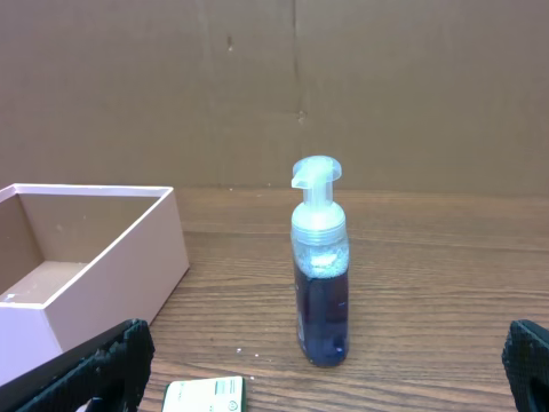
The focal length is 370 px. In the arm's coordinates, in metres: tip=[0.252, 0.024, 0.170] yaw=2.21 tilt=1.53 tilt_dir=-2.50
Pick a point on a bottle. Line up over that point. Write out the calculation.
Bottle: at (320, 280)
Spot straight below the gripper: below the picture
Offset right in the picture ≈ -0.003 m
Offset up in the picture ≈ 0.145 m
Picture right, in the arm's axes = (cos(yaw), sin(yaw)) = (cos(2.21), sin(2.21)) = (-0.597, 0.803)
Picture up, in the arm's axes = (-sin(yaw), cos(yaw)) = (-0.803, -0.597)
Move = offset right * picture right + offset up * picture up = -0.003 * (-0.597, 0.803) + 0.145 * (-0.803, -0.597) = (-0.115, -0.089) m
Target = tip + move = (0.252, 0.024) + (-0.115, -0.089) = (0.137, -0.065) m
Length of the move = sqrt((-0.115)^2 + (-0.089)^2) = 0.145 m
Lined up already (within 0.02 m)? 0.145 >= 0.02, so no
